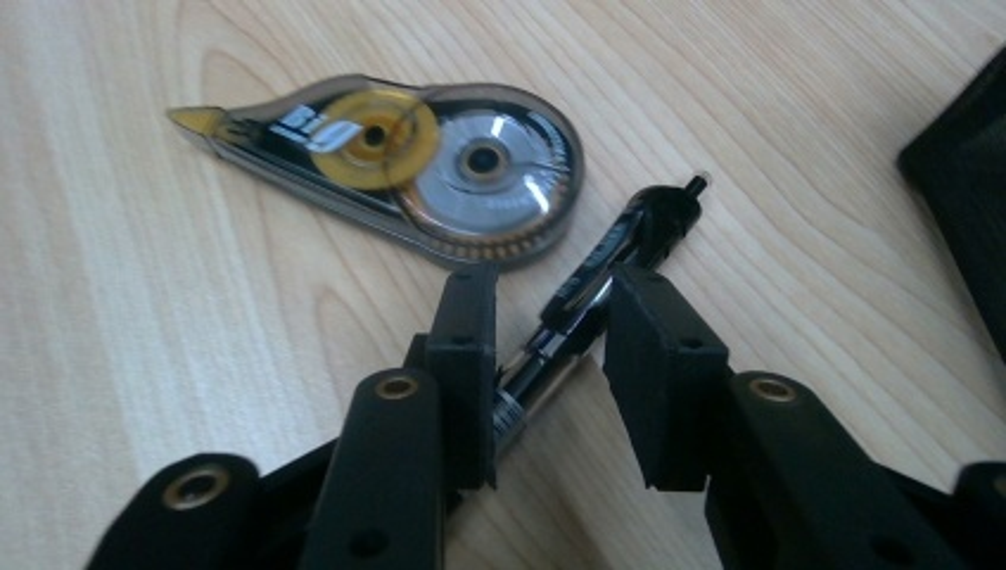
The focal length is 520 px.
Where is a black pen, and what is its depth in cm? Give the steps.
Pixel: (660, 212)
Edges: (564, 283), (606, 318)
Size in pixels = √((606 - 564)² + (318 - 283)²) = 55 px
Real size ≈ 1.0 cm
Distance = focal length · real size / size in pixels = 520 · 1.0 / 55 = 9.5 cm
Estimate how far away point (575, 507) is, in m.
0.10
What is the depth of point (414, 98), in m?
0.13
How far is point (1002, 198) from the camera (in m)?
0.11
